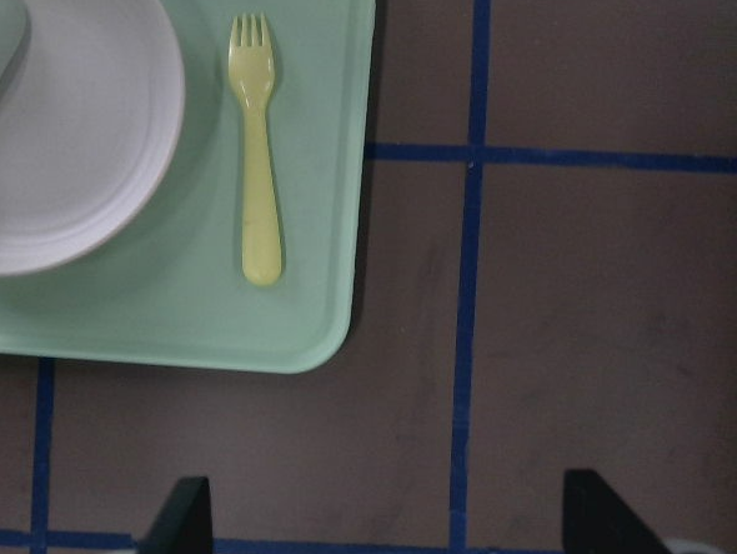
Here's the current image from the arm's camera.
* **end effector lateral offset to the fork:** Left: 60 millimeters
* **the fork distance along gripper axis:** 182 millimeters
